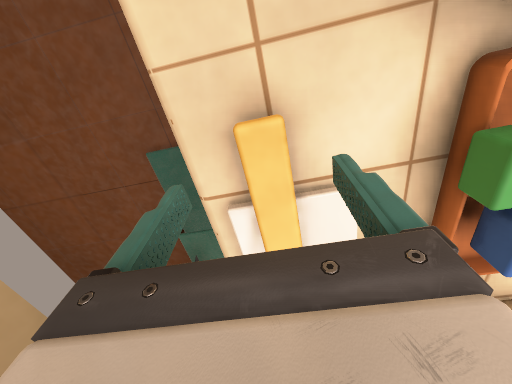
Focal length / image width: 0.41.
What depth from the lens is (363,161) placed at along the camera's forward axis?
206 millimetres

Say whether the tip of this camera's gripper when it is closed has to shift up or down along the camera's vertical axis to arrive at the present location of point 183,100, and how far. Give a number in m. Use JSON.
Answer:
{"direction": "up", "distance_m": 0.068}

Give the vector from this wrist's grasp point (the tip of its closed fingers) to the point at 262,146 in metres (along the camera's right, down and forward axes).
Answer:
(0.004, -0.029, 0.020)

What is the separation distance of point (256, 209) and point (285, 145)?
2.57 inches

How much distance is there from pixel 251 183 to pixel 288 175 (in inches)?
1.26

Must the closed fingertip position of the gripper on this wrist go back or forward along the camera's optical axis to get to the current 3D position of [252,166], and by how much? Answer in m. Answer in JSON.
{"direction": "forward", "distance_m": 0.029}

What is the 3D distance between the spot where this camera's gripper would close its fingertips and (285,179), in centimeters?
4.3

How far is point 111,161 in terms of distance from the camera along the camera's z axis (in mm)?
1189

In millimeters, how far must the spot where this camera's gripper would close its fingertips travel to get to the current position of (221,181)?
75

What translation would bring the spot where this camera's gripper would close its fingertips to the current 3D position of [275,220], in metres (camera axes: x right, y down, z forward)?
(0.018, 0.033, 0.058)

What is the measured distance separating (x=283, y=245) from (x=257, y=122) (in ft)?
0.415

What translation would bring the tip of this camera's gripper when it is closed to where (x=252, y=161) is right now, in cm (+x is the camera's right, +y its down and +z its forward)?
(-0.4, -1.8, 2.7)

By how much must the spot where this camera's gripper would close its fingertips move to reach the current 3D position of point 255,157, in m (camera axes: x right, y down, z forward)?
(-0.001, -0.021, 0.025)

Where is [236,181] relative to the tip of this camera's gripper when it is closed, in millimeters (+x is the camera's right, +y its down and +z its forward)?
(-20, -4, 66)

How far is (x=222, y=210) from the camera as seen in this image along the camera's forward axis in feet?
0.779

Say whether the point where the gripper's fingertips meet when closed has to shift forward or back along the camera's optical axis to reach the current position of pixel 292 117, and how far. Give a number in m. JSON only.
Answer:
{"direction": "forward", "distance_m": 0.034}

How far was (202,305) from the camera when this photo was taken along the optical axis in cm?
5.6

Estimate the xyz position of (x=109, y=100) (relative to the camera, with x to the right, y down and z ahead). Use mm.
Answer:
(-679, -424, 1028)

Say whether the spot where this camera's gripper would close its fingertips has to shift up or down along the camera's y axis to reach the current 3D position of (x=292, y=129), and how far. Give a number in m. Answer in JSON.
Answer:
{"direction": "up", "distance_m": 0.048}

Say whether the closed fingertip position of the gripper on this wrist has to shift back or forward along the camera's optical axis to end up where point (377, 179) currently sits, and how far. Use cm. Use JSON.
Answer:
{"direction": "back", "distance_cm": 4.5}
